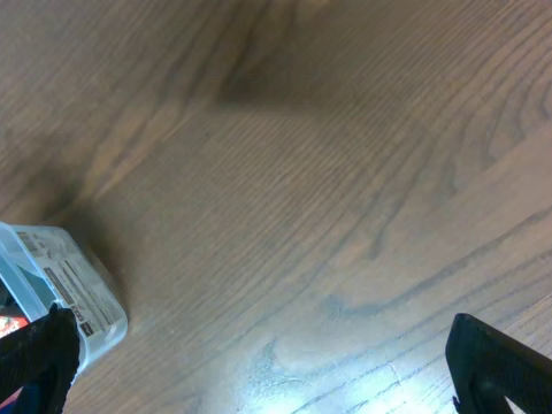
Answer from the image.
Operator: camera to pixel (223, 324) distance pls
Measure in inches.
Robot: 11.5 in
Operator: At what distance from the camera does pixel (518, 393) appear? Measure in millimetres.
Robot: 72 mm
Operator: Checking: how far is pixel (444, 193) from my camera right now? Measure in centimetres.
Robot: 28.3 cm
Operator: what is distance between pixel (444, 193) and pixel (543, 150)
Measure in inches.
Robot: 3.0 in
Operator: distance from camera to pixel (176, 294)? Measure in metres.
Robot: 0.297 m
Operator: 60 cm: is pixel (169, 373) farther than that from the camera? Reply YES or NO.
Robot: NO
